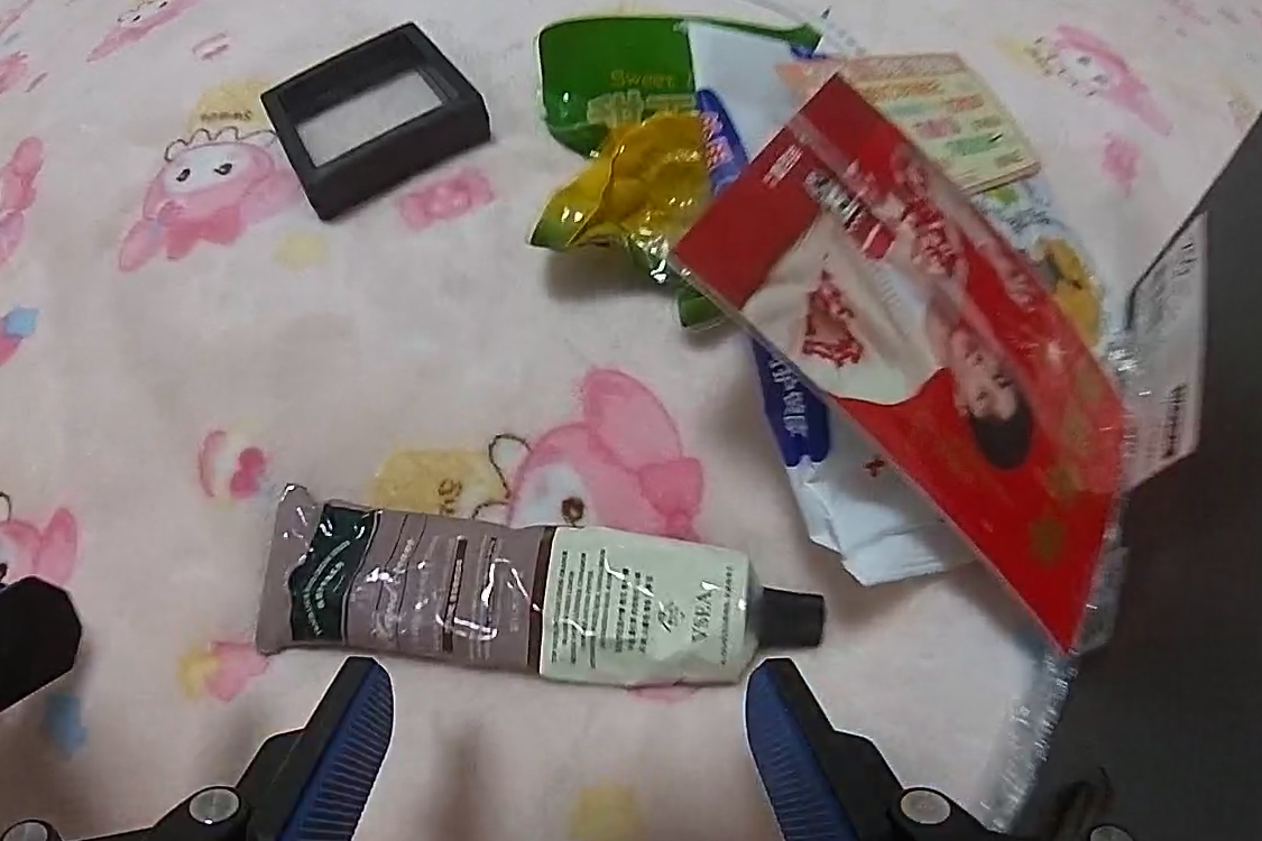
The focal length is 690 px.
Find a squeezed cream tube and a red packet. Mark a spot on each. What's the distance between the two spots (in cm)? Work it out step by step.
Squeezed cream tube: at (533, 603), depth: about 16.3 cm
Red packet: at (914, 305), depth: about 14.1 cm
Gap in the image plane: about 11.2 cm
Depth gap = 16.3 - 14.1 = 2.2 cm
Distance = sqrt(gap in the image plane^2 + depth gap^2) = sqrt(11.2^2 + 2.2^2) = 11.4 cm
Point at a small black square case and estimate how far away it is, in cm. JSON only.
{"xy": [376, 120], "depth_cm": 22.2}
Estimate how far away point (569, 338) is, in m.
0.194
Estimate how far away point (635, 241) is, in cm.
19.2
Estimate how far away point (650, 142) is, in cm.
18.7
